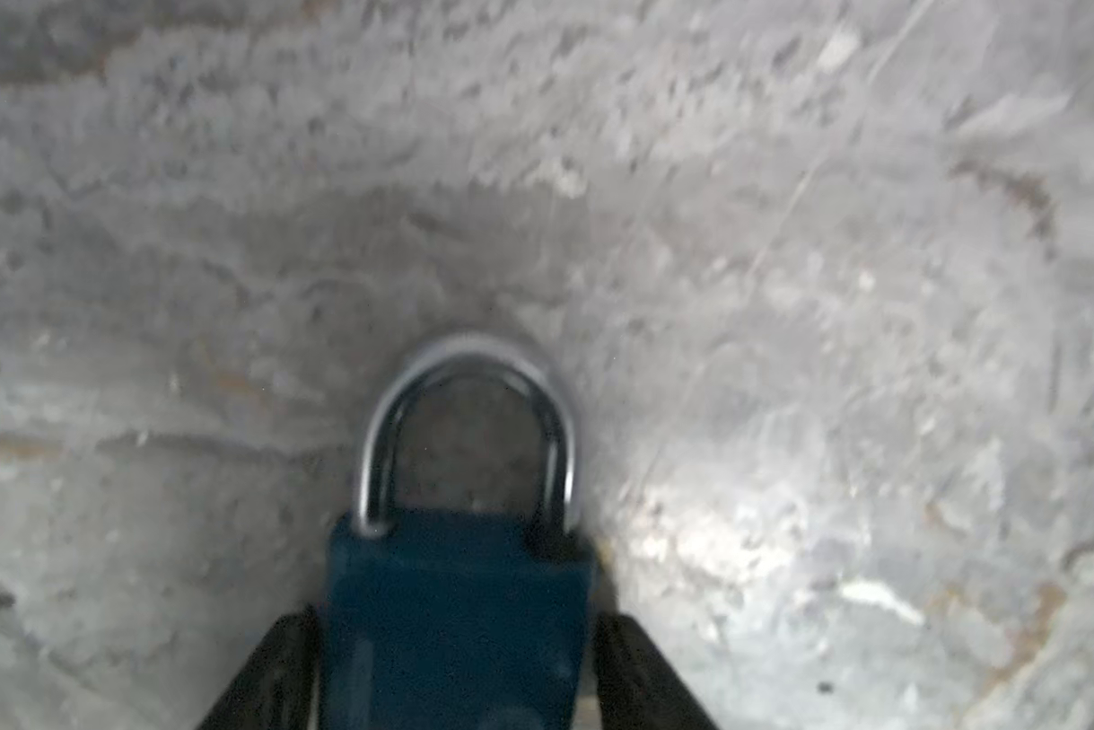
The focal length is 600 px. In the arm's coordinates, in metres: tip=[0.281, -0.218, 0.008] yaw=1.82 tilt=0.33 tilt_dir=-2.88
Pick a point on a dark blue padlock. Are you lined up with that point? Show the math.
Dark blue padlock: pixel (444, 679)
Going straight down, the gripper lands at: (455, 664)
Error right in the image ≈ -0.002 m
Error up in the image ≈ 0.006 m (measured parallel to the ground, though from here the point appears below the landing spot)
Image right, in the arm's axes = (cos(yaw), sin(yaw)) = (cos(1.82), sin(1.82)) = (-0.247, 0.969)
Image up, in the arm's axes = (-sin(yaw), cos(yaw)) = (-0.969, -0.247)
Move = error right × image right + error up × image up = -0.002 × (-0.247, 0.969) + 0.006 × (-0.969, -0.247) = (-0.005, -0.003) m
Target = tip + move = (0.281, -0.218) + (-0.005, -0.003) = (0.276, -0.221) m
Distance to move = √((-0.005)² + (-0.003)²) = 0.006 m
Lined up (within 0.02 m)? 0.006 < 0.02, so yes
